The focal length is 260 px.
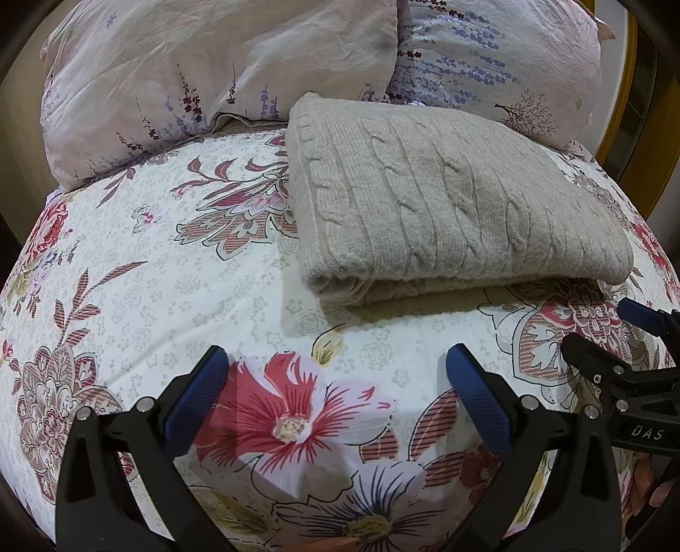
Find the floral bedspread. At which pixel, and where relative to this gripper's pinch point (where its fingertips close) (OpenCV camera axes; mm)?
(140, 297), offset (-124, -23, -1)

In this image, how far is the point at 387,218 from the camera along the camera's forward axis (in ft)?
0.331

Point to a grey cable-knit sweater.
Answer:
[446, 204]

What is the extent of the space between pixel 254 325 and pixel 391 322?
0.225ft

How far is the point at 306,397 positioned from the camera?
0.104 meters

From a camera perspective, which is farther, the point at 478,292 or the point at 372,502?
the point at 478,292

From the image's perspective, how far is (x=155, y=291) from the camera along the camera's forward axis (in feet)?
0.439

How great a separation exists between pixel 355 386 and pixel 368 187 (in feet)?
0.286

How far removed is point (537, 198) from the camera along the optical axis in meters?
0.109

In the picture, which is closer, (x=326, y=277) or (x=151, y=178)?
(x=326, y=277)

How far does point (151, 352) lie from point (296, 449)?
0.091m

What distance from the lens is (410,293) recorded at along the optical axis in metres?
0.129

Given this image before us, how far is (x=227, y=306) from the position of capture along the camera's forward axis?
130 mm

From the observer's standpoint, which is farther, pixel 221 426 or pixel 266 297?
pixel 266 297

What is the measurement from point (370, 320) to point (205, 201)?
0.161 metres

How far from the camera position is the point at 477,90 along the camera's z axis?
9.90 inches

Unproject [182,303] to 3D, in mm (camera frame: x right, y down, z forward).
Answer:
(-89, 14, 129)

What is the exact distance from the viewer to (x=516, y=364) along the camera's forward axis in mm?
111

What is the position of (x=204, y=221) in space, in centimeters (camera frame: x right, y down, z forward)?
(-9.9, -4.2, 17.1)
